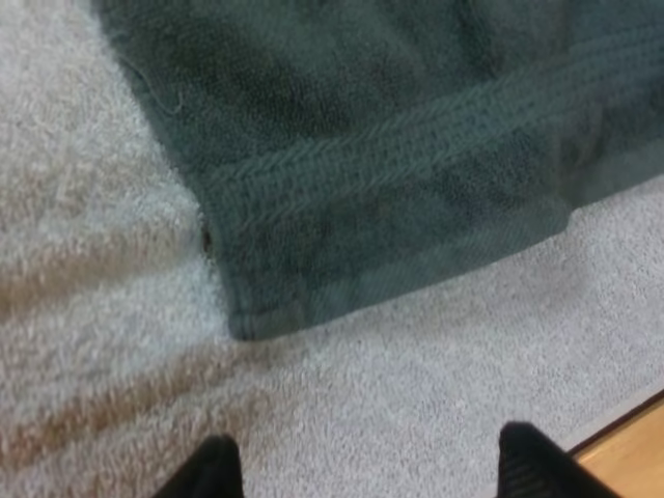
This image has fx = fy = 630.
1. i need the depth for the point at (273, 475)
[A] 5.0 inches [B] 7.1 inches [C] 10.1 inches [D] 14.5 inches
B
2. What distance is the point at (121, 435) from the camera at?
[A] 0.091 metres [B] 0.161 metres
B
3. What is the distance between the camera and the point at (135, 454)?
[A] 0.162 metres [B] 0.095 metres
A
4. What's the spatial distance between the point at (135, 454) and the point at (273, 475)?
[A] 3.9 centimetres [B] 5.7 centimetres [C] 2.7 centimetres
A
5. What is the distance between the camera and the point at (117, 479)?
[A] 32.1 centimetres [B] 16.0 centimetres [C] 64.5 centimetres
B
